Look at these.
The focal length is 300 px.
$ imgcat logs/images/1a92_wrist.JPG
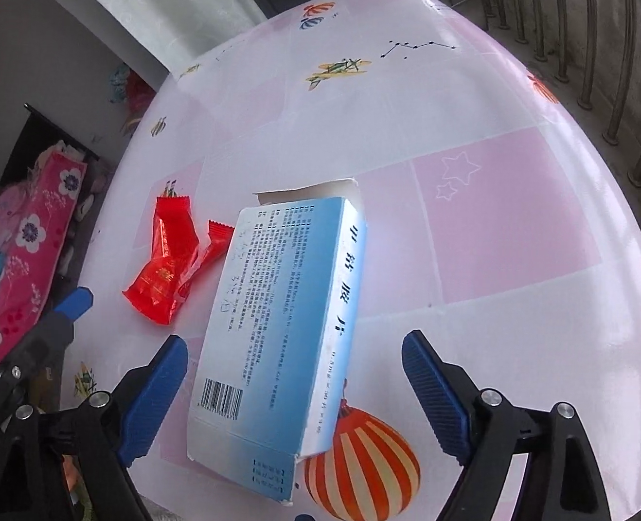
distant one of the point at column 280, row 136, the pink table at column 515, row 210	the point at column 280, row 136
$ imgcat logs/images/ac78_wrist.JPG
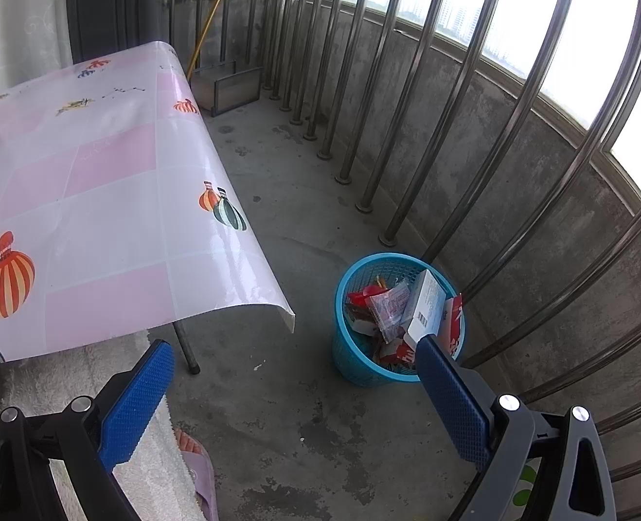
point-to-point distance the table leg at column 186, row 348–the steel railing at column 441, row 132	28.1 inches
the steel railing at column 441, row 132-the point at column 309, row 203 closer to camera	the steel railing at column 441, row 132
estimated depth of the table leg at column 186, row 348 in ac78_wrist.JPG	21.2 inches
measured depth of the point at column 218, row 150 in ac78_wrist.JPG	40.9 inches
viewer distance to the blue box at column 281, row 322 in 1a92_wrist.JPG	5.3 inches
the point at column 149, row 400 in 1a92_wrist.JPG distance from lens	2.9 inches
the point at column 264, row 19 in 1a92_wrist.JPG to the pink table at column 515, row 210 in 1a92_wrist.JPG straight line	37.4 inches
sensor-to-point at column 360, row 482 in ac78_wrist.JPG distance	19.4 inches
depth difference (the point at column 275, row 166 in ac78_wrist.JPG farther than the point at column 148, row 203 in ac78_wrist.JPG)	32.6 inches
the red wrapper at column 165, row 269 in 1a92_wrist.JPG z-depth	8.4 inches
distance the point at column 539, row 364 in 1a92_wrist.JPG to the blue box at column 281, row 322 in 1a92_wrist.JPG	4.8 inches
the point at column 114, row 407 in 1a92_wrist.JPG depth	2.4 inches
